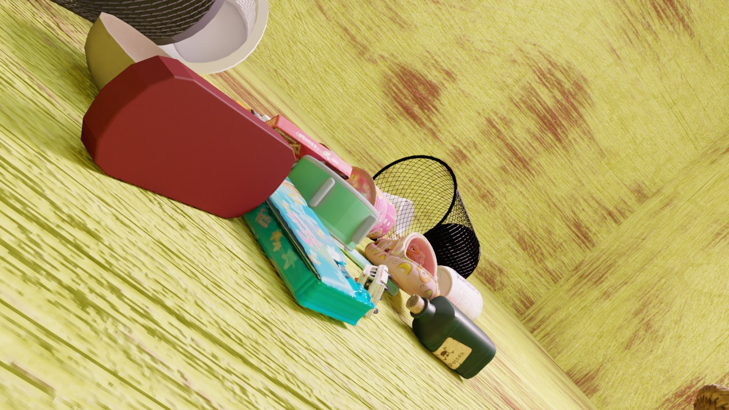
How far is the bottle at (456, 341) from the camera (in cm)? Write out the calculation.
Edges: (408, 298), (485, 366)
Physical size ~ 13.0 cm
Apparent size = sqrt((485 - 408)**2 + (366 - 298)**2) = 103 px
Focal length ~ 520 px
Distance = focal length * physical size / apparent size = 520 * 13.0 / 103 = 65.6 cm
